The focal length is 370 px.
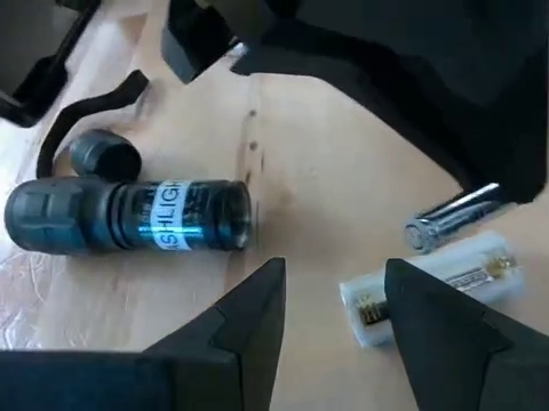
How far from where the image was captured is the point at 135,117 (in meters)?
0.233

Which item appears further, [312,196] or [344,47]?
[312,196]

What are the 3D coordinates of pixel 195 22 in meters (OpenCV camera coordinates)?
(-0.025, -0.059, 0.120)

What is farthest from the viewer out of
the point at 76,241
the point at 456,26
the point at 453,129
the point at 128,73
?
the point at 128,73

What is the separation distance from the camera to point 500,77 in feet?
0.235

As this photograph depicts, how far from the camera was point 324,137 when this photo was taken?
0.183 metres

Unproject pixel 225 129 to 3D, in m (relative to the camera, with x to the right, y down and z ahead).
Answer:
(-0.026, -0.041, 0.205)

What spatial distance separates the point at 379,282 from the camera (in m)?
0.115

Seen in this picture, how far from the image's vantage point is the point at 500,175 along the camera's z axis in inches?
3.32

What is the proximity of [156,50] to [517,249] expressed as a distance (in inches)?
10.48

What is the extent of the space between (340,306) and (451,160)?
2.54 inches

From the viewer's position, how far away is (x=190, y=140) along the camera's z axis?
20.5 cm

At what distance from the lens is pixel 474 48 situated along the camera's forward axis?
0.067 m

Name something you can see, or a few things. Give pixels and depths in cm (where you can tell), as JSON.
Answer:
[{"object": "flashlight", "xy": [126, 215], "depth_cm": 14.5}, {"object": "white battery holder", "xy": [430, 266]}]

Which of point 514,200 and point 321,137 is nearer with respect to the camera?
point 514,200

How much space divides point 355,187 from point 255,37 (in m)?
0.092

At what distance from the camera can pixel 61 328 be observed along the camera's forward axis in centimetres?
15.2

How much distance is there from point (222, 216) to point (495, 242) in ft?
0.312
